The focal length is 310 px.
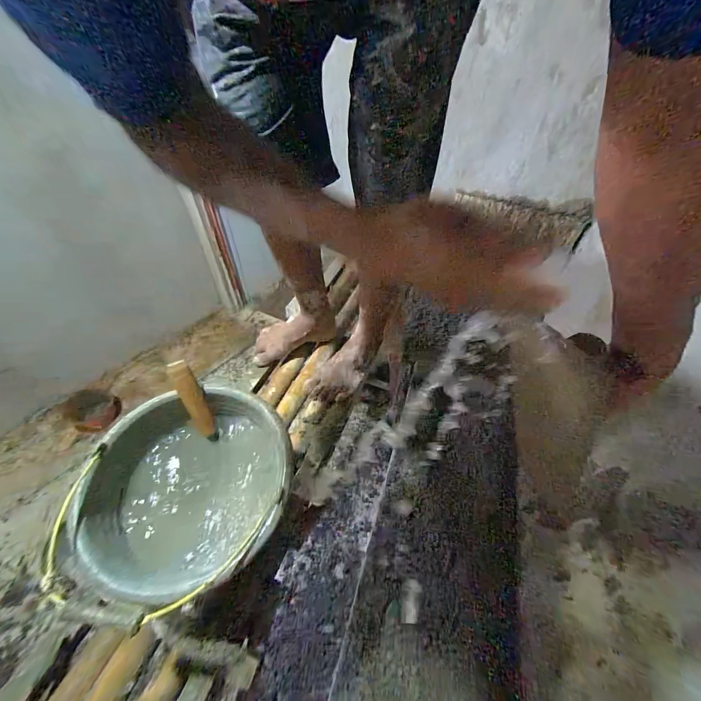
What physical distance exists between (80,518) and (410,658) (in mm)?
974

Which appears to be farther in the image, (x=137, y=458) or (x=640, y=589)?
(x=640, y=589)

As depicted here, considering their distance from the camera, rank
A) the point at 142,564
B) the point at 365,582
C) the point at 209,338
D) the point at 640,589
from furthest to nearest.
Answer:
the point at 209,338, the point at 365,582, the point at 640,589, the point at 142,564

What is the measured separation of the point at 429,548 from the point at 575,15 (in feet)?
5.418

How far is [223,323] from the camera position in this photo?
7.820ft

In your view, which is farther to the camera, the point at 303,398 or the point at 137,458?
the point at 303,398

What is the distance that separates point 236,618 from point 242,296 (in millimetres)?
2318

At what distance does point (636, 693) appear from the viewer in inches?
21.30

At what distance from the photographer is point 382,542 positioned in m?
1.090

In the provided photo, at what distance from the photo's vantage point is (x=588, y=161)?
3.430 ft

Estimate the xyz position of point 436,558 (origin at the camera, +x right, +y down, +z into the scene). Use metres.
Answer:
(0.289, 0.702, 1.036)

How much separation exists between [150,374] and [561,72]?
2.823m

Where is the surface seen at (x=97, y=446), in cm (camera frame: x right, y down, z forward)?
(-36.3, 13.8, 44.0)

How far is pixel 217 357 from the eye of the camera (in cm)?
225.5

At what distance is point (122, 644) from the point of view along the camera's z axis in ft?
1.612

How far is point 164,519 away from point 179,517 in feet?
0.068

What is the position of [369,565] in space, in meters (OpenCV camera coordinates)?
(0.064, 0.739, 1.053)

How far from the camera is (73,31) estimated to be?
0.756 feet

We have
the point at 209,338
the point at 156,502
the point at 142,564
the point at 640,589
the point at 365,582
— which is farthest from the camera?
the point at 209,338

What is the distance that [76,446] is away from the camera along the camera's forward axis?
2.040 m

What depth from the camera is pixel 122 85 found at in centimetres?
26.0

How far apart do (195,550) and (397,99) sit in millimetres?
652
